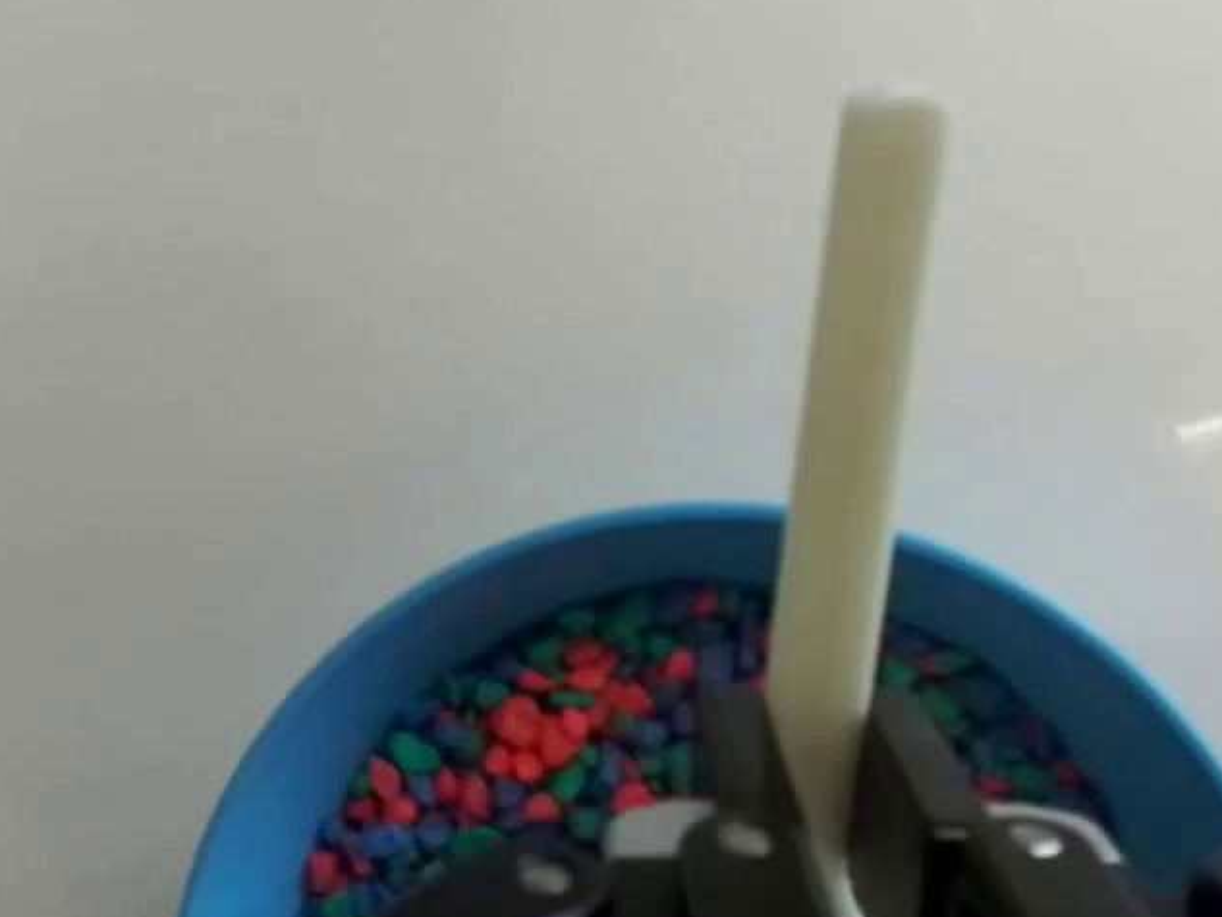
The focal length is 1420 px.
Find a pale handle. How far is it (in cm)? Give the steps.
Position in the image: (858, 365)
Edges: (783, 528), (895, 536)
Apparent span = √((895 − 783)² + (536 − 528)²) = 112 px
True span ≈ 1.2 cm
Distance from the camera = focal length × true span ÷ apparent span = 1420 × 1.2 ÷ 112 = 15.2 cm
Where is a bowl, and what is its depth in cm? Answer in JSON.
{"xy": [381, 678], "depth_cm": 23.0}
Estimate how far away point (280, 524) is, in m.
0.288
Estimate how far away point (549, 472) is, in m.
0.278
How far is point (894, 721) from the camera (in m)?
0.157
